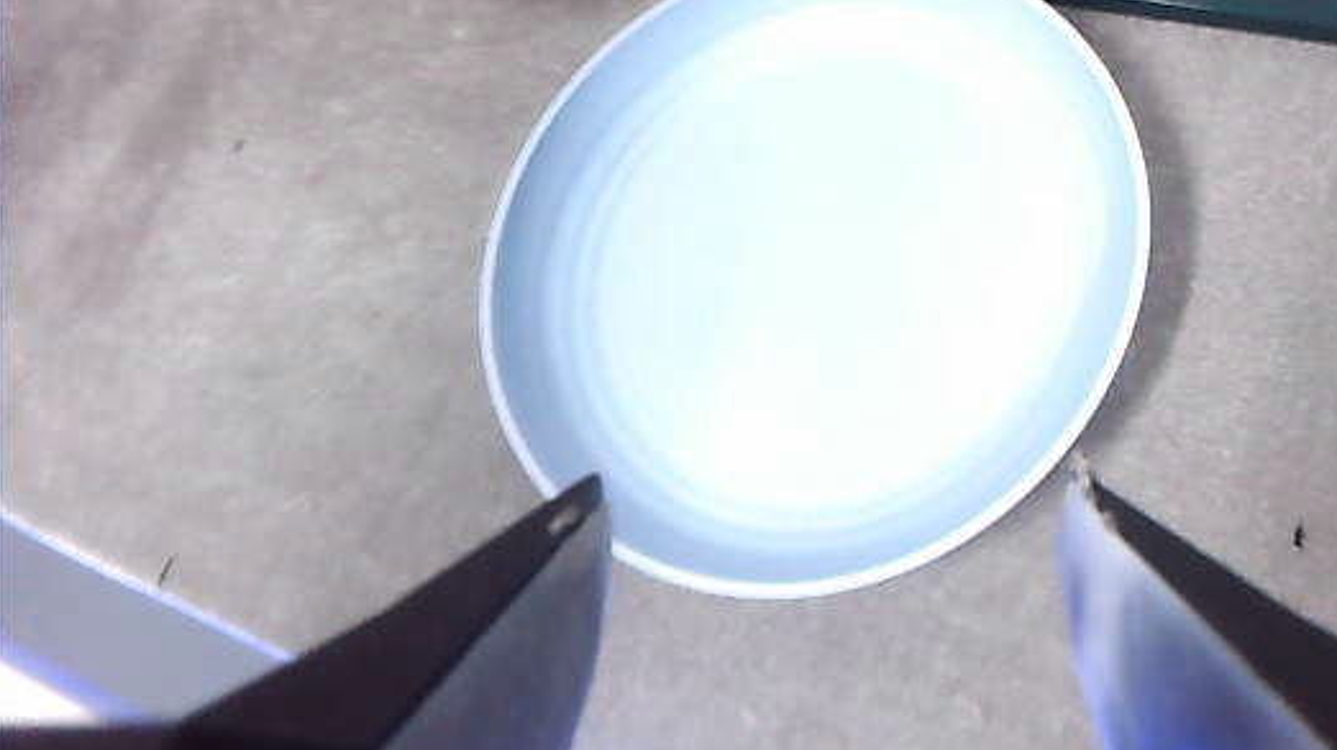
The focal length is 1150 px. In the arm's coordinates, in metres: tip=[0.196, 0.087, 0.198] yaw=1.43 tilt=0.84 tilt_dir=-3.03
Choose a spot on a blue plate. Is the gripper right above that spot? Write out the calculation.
Blue plate: pixel (818, 262)
Spot straight below the gripper: (1031, 715)
Gap right in the picture ≈ -0.056 m
Gap up in the picture ≈ 0.129 m
Picture right, in the arm's axes = (cos(yaw), sin(yaw)) = (cos(1.43), sin(1.43)) = (0.140, 0.990)
Picture up, in the arm's axes = (-sin(yaw), cos(yaw)) = (-0.990, 0.140)
Move = gap right × picture right + gap up × picture up = -0.056 × (0.140, 0.990) + 0.129 × (-0.990, 0.140) = (-0.136, -0.037) m
New position = tip + move = (0.196, 0.087) + (-0.136, -0.037) = (0.060, 0.050) m
Length of the move = √((-0.136)² + (-0.037)²) = 0.141 m
Lined up (within 0.02 m)? 0.141 ≥ 0.02, so no
